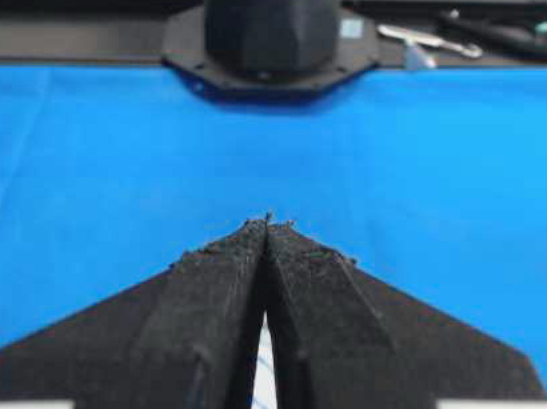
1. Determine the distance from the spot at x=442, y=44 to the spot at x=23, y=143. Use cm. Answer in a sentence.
As the crow flies, the spot at x=442, y=44 to the spot at x=23, y=143 is 43.9 centimetres.
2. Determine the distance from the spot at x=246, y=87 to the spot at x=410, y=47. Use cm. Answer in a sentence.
As the crow flies, the spot at x=246, y=87 to the spot at x=410, y=47 is 17.8 centimetres.
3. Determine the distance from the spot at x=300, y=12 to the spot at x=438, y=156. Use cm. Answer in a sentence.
As the crow flies, the spot at x=300, y=12 to the spot at x=438, y=156 is 17.5 centimetres.
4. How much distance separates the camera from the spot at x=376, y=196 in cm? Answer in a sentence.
Looking through the camera, the spot at x=376, y=196 is about 64.4 centimetres away.
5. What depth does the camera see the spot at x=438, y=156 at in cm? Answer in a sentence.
The picture puts the spot at x=438, y=156 at a depth of 68.9 centimetres.
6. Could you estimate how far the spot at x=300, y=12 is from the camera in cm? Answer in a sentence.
The distance from the camera to the spot at x=300, y=12 is 73.8 centimetres.
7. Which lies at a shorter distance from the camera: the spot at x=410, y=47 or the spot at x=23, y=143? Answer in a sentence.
Of the spot at x=410, y=47 and the spot at x=23, y=143, the shallower in depth is the spot at x=23, y=143.
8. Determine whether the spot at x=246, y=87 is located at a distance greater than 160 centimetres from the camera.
no
